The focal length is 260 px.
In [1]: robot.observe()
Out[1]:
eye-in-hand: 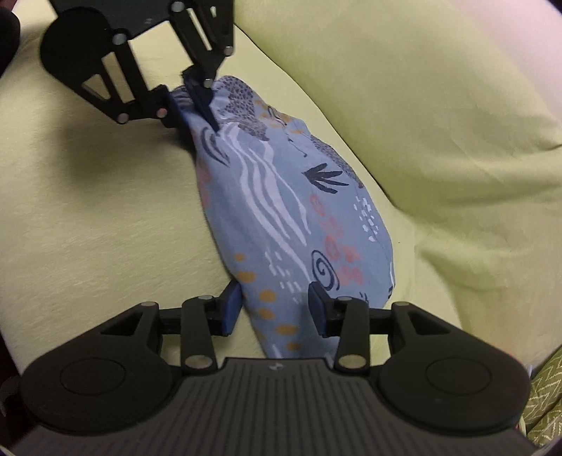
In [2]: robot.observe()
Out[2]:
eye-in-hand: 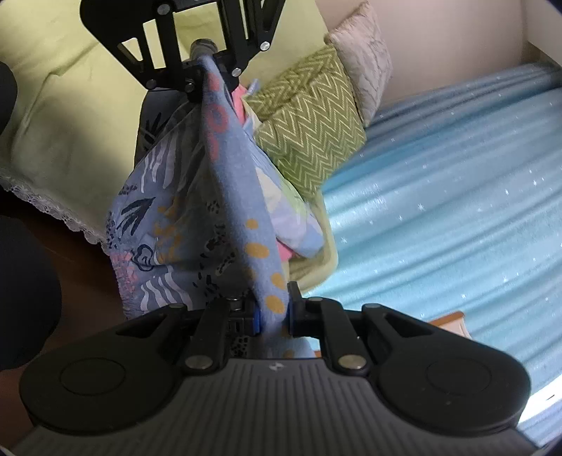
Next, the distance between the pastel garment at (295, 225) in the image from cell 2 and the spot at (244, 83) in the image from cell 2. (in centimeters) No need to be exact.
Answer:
48 cm
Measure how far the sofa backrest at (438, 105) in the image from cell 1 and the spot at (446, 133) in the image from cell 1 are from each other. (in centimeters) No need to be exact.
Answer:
5 cm
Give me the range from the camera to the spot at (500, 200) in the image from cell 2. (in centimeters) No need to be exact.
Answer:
78 cm
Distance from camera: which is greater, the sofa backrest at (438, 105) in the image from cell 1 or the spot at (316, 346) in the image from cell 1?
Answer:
The sofa backrest at (438, 105) in the image from cell 1
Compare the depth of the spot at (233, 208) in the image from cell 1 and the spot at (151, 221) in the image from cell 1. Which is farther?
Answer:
The spot at (233, 208) in the image from cell 1
